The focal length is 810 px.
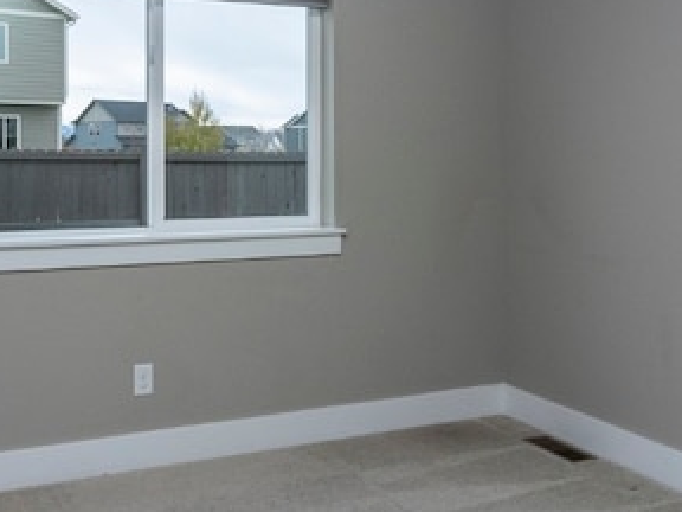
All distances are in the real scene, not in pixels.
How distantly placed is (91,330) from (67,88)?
93cm

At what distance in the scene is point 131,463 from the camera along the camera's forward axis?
312 cm

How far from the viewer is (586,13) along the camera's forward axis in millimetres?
3409

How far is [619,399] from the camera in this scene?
3450 millimetres

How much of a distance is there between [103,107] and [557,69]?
192cm

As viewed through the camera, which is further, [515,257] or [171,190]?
[515,257]

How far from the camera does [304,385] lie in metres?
3.49

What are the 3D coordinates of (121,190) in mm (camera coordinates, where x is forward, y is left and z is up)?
(3141, 876, 258)

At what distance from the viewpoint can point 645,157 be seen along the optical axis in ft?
10.7

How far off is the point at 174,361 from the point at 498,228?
1649 mm

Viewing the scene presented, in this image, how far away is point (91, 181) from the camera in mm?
3066

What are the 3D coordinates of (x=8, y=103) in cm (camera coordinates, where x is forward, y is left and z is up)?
(285, 124, 57)

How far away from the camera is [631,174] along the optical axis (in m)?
3.31

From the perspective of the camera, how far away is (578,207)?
3546mm

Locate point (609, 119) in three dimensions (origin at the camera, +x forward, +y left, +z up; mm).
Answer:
(3370, -1042, 549)

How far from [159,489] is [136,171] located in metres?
1.20

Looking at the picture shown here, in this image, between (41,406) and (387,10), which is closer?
(41,406)

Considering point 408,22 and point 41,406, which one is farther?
point 408,22

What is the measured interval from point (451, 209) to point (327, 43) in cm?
95

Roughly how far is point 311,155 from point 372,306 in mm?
710

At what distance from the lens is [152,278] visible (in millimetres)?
3111
